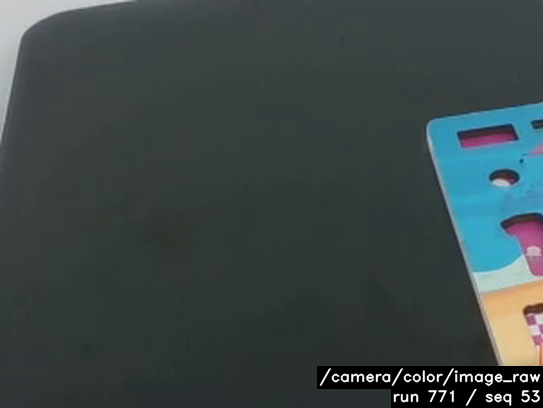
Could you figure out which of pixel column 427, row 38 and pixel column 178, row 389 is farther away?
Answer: Pixel column 427, row 38
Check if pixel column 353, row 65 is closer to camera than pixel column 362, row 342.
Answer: No
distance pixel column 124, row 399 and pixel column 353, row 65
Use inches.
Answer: 9.5 in
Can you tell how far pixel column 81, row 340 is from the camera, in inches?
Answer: 15.9 in
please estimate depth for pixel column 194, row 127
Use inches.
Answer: 20.5 in
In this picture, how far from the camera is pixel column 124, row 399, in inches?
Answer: 14.9 in
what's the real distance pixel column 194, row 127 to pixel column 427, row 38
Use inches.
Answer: 5.3 in
